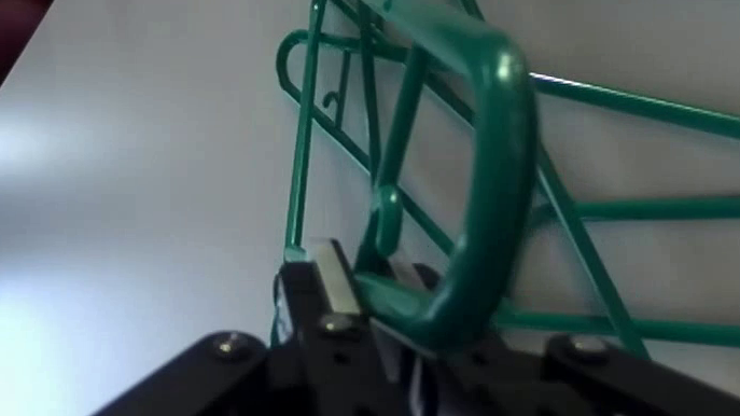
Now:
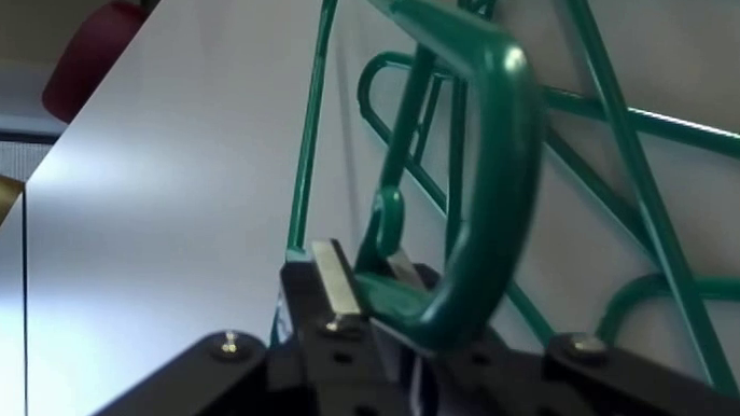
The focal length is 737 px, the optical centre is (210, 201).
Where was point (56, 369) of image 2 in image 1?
[9, 352]
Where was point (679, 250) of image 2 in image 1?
[560, 184]
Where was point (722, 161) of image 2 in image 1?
[586, 109]
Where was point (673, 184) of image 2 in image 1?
[551, 131]
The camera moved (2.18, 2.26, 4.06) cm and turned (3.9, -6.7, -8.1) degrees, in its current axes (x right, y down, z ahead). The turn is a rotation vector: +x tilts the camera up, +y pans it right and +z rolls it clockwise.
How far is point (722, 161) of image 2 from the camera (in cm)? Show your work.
Same point in image 1: (586, 109)
Lens distortion: small
Without the rotation = (586, 109) rotated by (-3.9, 6.7, 8.1) degrees = (707, 218)
Parallax in y = 218 − 161 = 57 px
Pixels from centre = 218 − 201 = 17 px
Depth = (focal length × move down − pixels from centre × move ahead) ÷ parallax = (737 × 2.26 − 17 × 4.06) ÷ 57 = (1665.62 − 69.02) ÷ 57 = 1596.6 ÷ 57 = 28.0 cm
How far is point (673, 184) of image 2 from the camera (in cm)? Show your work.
Same point in image 1: (551, 131)
Lens distortion: small
Without the rotation = (551, 131) rotated by (-3.9, 6.7, 8.1) degrees = (665, 236)
Parallax in y = 236 − 184 = 52 px
Pixels from centre = 236 − 201 = 35 px
Depth = (focal length × move down − pixels from centre × move ahead) ÷ parallax = (737 × 2.26 − 35 × 4.06) ÷ 52 = (1665.62 − 142.1) ÷ 52 = 1523.52 ÷ 52 = 29.3 cm
